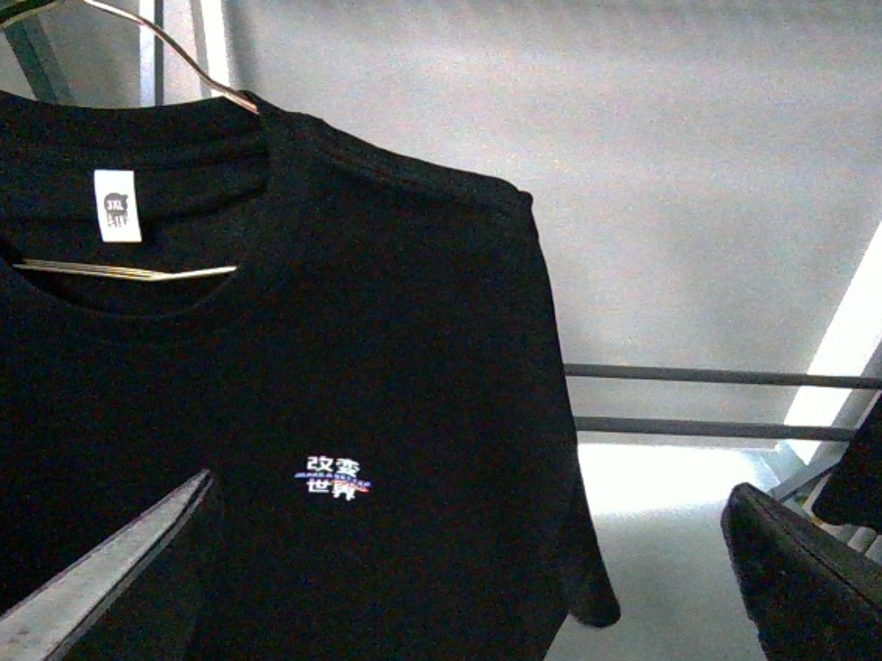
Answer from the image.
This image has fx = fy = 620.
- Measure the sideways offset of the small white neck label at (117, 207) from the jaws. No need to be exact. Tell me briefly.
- Approximately 14 centimetres to the left.
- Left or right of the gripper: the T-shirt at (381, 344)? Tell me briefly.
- Left, no doubt.
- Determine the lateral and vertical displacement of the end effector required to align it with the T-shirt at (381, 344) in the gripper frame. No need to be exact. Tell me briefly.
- You'd move 2 centimetres to the left and 7 centimetres down.
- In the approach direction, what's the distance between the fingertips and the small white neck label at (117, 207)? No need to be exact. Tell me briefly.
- Looks like 21 centimetres.
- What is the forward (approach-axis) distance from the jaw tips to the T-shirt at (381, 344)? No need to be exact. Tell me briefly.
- Roughly 20 centimetres ahead of the tips.
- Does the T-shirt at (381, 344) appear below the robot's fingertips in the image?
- No.
